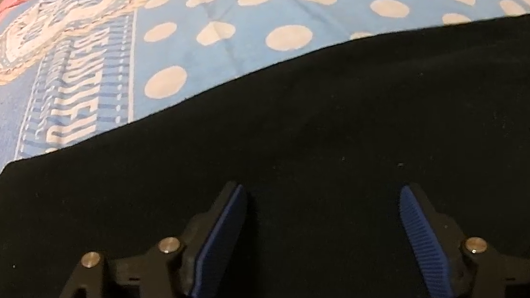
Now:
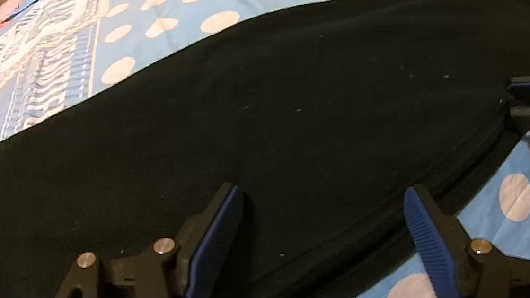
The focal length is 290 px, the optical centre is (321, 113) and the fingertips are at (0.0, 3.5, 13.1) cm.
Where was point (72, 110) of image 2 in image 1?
[113, 135]
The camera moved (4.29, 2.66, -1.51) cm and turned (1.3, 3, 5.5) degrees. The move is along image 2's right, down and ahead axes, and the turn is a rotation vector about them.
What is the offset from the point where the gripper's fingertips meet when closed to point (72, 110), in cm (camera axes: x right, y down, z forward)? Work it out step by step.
In image 1: (113, 135)
Lens distortion: too large to triangulate
Depth by eye ≈ 12.9 cm
Right of the camera ≈ -15.3 cm
Down from the camera ≈ -0.2 cm
Offset = (right, down, depth) − fingertips = (-15.3, -0.2, 12.9) − (0.0, 3.5, 13.1) = (-15.3, -3.7, -0.2) cm
Would the fingertips close on that exact spot? no
